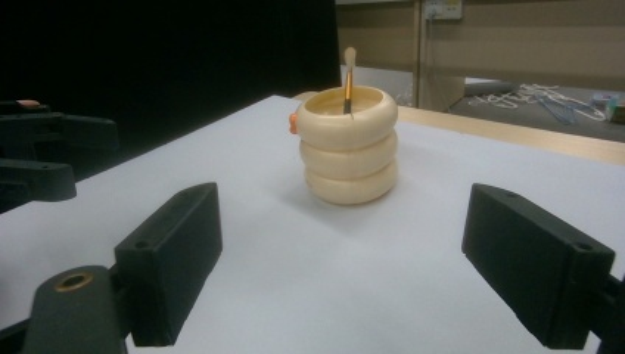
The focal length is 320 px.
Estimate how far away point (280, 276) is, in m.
0.274
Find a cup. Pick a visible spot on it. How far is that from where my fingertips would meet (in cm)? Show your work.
Where the fingertips would meet: pixel (337, 195), depth: about 11.2 cm
Cup: pixel (351, 146), depth: about 29.6 cm
Forward = object depth - fingertip depth = 29.6 - 11.2 = 18.4 cm
Right of the fingertips: about 2.8 cm
Down from the fingertips: about -3.4 cm
Straight-line distance = sqrt(forward^2 + right^2 + down^2) = sqrt(18.4^2 + 2.8^2 + (-3.4)^2) = 18.9 cm
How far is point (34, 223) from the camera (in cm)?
39.4
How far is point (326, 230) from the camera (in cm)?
31.3
